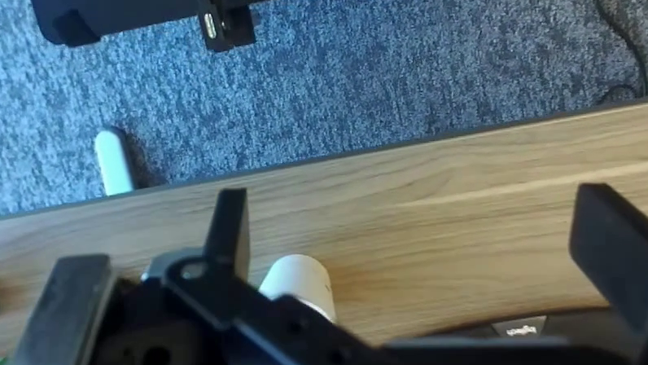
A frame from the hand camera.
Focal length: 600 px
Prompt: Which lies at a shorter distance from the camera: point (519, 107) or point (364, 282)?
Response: Point (364, 282)

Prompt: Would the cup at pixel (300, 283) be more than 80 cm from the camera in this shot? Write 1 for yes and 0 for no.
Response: 0

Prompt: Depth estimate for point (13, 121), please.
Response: 132.0 cm

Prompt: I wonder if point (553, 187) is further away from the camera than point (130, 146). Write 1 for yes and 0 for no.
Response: 0

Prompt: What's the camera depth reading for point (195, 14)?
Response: 49.1 cm

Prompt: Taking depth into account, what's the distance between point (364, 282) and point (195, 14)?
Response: 28.4 cm

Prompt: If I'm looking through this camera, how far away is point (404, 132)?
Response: 128.1 cm

